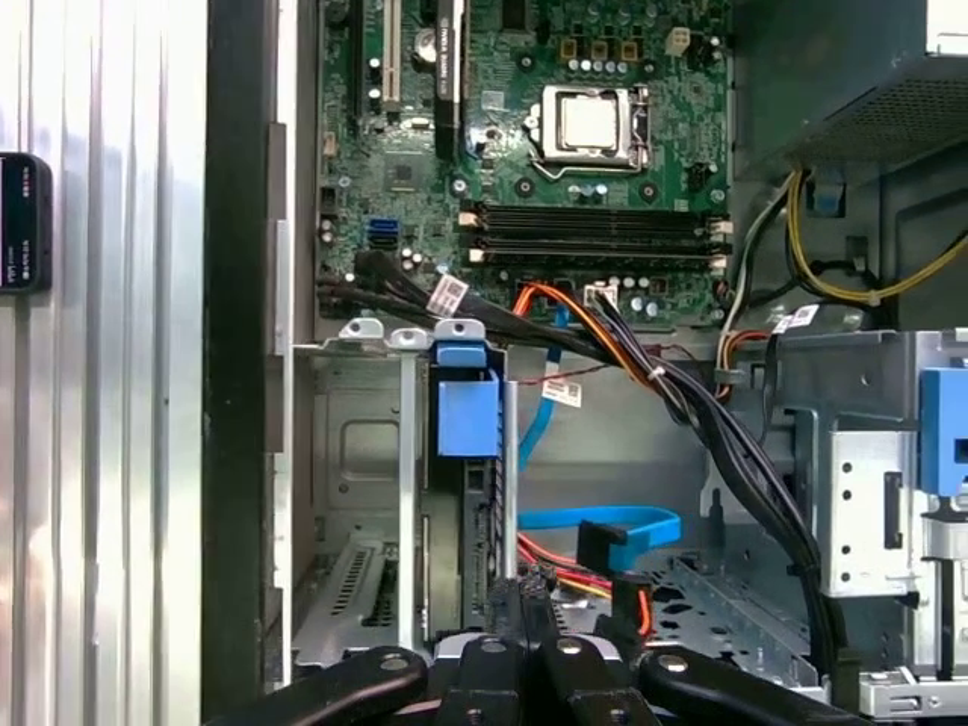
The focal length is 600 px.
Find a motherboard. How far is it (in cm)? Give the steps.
Location: (511, 142)
Edges: (319, 164), (728, 164)
Apparent size = 728 - 319 = 409 px
Physical size: about 24.5 cm
Depth = focal length * physical size / apparent size = 600 * 24.5 / 409 = 35.9 cm
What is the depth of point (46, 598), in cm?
35.2
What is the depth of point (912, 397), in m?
0.222
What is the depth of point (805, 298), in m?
0.374
